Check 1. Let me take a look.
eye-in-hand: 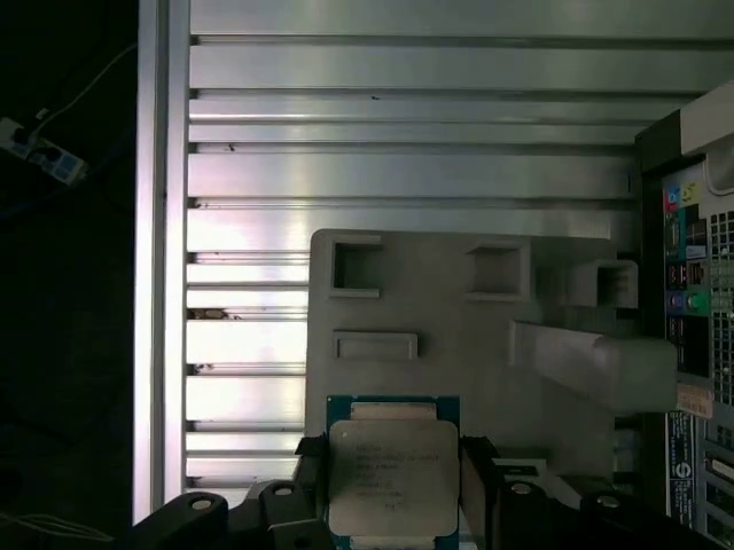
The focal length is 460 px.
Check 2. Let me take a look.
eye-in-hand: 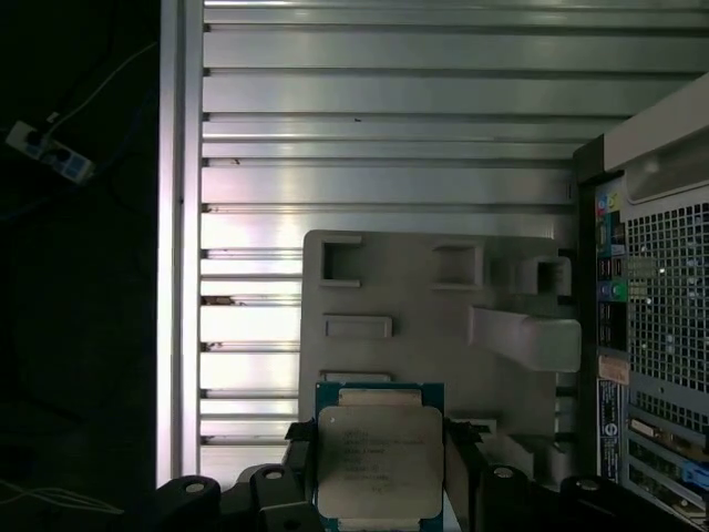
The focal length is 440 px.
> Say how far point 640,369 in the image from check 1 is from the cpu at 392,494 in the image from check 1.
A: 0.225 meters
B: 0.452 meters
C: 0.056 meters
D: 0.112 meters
D: 0.112 meters
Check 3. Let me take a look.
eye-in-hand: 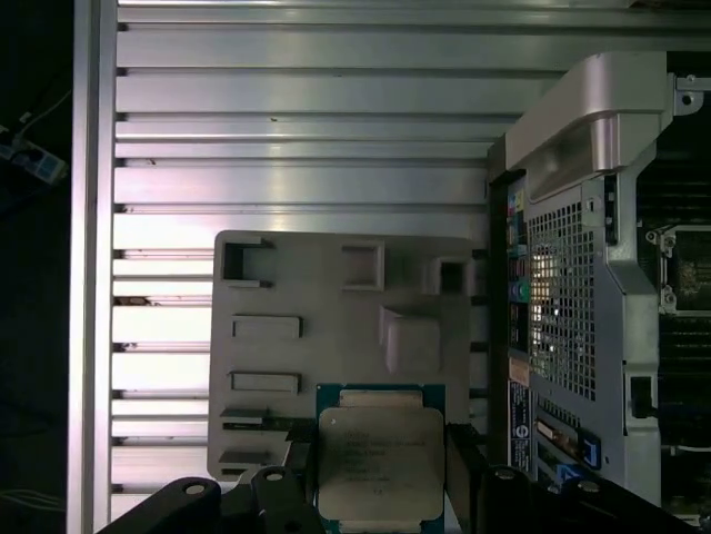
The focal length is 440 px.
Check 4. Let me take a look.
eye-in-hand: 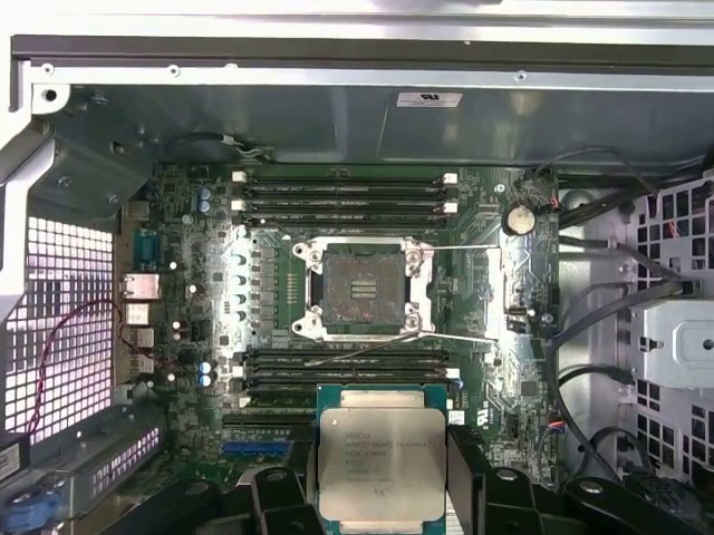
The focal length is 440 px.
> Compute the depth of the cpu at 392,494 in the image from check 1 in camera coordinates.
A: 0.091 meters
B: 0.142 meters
B: 0.142 meters
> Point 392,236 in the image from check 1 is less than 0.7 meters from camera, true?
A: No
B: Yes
B: Yes
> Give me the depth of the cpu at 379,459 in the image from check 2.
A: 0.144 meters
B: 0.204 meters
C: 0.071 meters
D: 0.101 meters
A: 0.144 meters
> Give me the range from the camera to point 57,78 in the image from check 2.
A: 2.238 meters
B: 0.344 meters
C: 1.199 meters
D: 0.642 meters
C: 1.199 meters
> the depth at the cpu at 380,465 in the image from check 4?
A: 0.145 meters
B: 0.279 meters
A: 0.145 meters
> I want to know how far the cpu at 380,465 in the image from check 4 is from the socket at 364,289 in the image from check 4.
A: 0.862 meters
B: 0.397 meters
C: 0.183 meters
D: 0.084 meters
C: 0.183 meters
